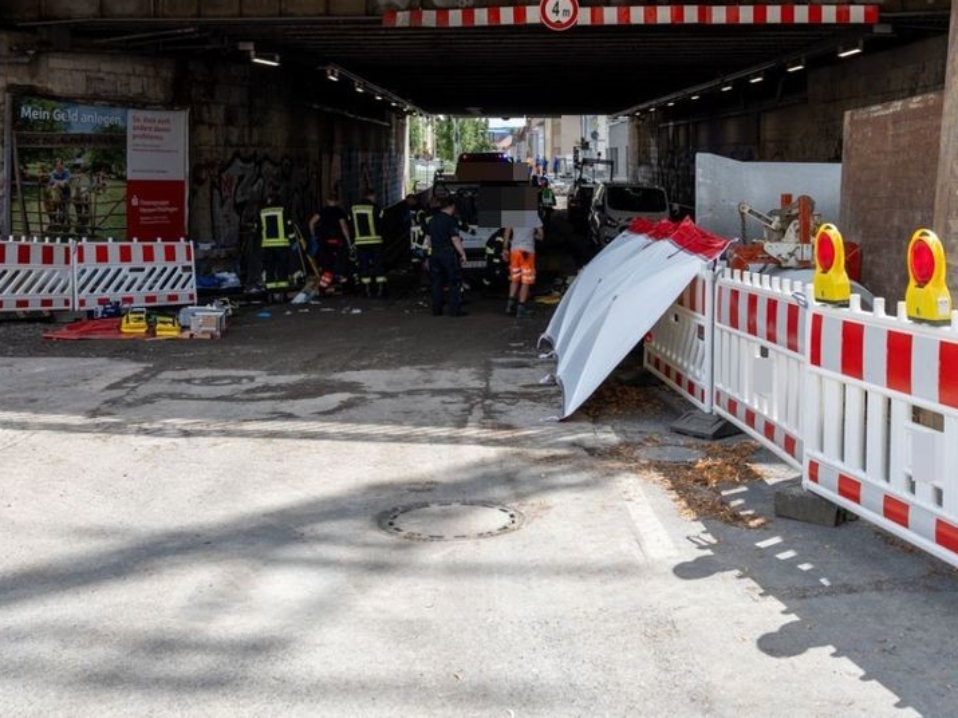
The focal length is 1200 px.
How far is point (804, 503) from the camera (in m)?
6.350
